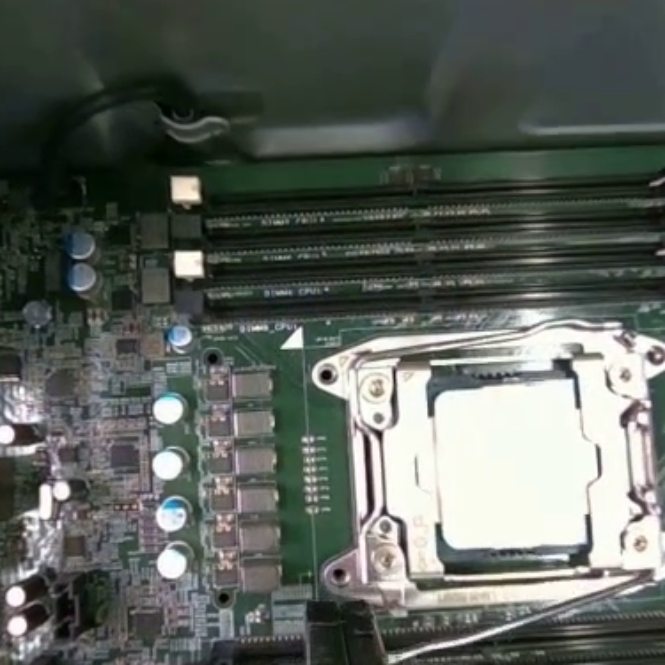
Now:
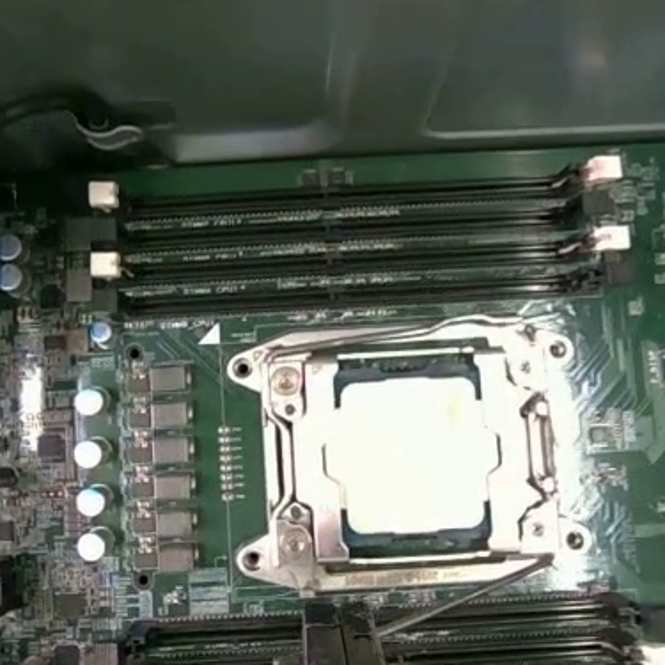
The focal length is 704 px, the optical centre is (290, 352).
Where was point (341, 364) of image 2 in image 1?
[433, 370]
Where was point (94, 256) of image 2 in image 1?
[178, 255]
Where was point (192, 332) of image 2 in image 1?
[274, 336]
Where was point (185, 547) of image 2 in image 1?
[268, 562]
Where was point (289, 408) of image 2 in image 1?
[378, 417]
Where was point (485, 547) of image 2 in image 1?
[585, 562]
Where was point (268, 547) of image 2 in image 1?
[356, 562]
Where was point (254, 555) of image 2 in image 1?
[340, 572]
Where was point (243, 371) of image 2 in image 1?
[327, 377]
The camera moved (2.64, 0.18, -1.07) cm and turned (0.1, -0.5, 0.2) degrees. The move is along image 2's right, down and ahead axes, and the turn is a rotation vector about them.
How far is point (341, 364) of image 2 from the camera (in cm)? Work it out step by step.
In image 1: (433, 370)
Lens distortion: small
Corrected for the turn = (433, 370) rotated by (-0.1, 0.5, -0.2) degrees = (439, 371)
Shift in x = 439 − 341 = 98 px
Pixels from centre = 439 − 290 = 149 px
Depth = (focal length × move right − pixels from centre × move ahead) ÷ shift = (704 × 2.64 − 149 × (-1.07)) ÷ 98 = (1858.56 − (-159.43)) ÷ 98 = 2017.99 ÷ 98 = 20.6 cm
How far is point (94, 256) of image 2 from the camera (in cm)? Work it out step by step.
In image 1: (178, 255)
Lens distortion: small
Corrected for the turn = (178, 255) rotated by (-0.1, 0.5, -0.2) degrees = (184, 257)
Shift in x = 184 − 94 = 90 px
Pixels from centre = 184 − 290 = -106 px
Depth = (focal length × move right − pixels from centre × move ahead) ÷ shift = (704 × 2.64 − (-106) × (-1.07)) ÷ 90 = (1858.56 − 113.42) ÷ 90 = 1745.14 ÷ 90 = 19.4 cm
